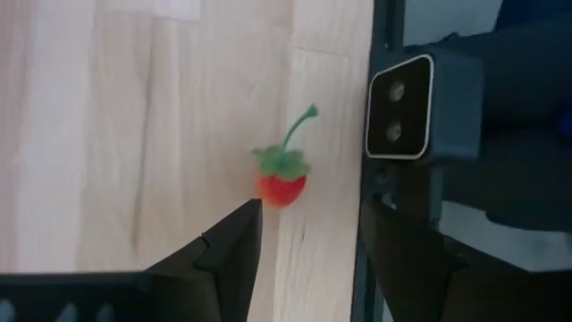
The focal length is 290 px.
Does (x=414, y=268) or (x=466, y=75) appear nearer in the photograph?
(x=414, y=268)

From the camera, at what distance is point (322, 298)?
0.518 ft

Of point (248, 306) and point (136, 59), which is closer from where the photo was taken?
point (248, 306)

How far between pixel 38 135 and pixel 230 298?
0.409 ft

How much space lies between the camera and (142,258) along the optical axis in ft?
0.455

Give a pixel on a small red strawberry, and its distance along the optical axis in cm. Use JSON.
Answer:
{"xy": [281, 186], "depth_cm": 13.7}

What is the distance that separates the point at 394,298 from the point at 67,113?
0.502ft

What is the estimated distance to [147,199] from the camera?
139mm

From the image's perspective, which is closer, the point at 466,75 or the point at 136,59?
the point at 466,75

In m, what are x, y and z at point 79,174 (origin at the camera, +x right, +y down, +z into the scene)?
(-0.096, 0.005, 0.133)

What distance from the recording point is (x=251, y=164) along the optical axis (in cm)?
14.9

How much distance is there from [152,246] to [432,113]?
0.139 meters

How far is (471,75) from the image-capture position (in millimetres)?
115

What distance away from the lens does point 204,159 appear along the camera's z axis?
0.472 ft

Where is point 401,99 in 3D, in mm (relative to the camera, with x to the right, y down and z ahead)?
(50, -28, 128)

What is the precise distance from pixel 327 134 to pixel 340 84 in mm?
29

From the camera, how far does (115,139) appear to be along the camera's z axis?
0.135 meters

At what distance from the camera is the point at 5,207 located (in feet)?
0.416
